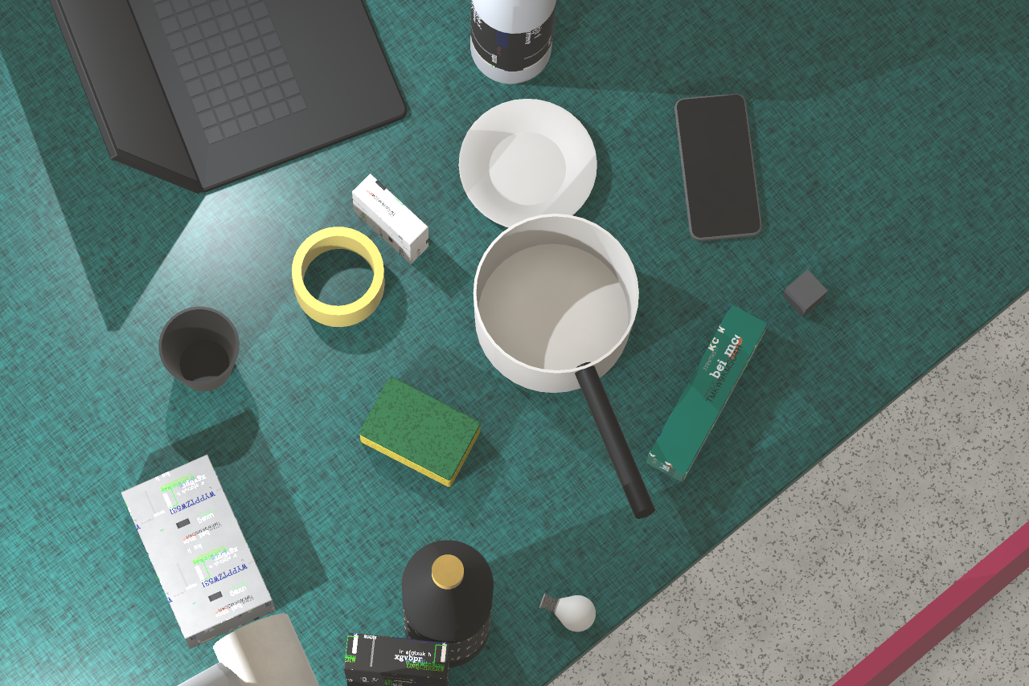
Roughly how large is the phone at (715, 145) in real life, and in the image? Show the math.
Actual size ≈ 15.9 cm
Edge pixels: (709, 95), (726, 237)
Size in the image = sqrt((726 - 709)^2 + (237 - 95)^2) = 143 px
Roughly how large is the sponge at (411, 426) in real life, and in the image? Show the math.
Actual size ≈ 11.0 cm
Edge pixels: (373, 407), (467, 455)
Size in the image = sqrt((467 - 373)^2 + (455 - 407)^2) = 106 px
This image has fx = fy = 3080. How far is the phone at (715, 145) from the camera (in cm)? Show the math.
Distance from the camera = focal length * actual size / size in the image = 3080 * 15.9 / 143 = 342.5 cm
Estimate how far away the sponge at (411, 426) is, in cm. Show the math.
Distance from the camera = focal length * actual size / size in the image = 3080 * 11.0 / 106 = 319.6 cm
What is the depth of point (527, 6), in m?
3.093
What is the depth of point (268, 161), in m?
3.274
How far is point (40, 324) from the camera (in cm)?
323.6
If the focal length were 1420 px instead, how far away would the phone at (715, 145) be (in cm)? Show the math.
Distance from the camera = focal length * actual size / size in the image = 1420 * 15.9 / 143 = 157.9 cm
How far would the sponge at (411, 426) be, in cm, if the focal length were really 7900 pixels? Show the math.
Distance from the camera = focal length * actual size / size in the image = 7900 * 11.0 / 106 = 819.8 cm
